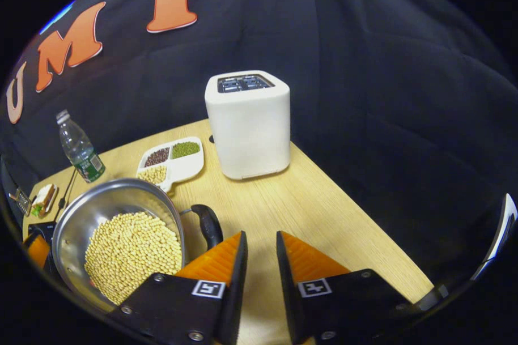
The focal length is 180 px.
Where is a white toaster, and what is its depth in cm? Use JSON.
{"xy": [246, 95], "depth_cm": 22.2}
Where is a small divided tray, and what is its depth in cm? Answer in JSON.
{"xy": [186, 166], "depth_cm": 33.0}
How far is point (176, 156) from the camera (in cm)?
36.4
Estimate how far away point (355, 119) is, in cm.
56.6
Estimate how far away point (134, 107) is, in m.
0.483
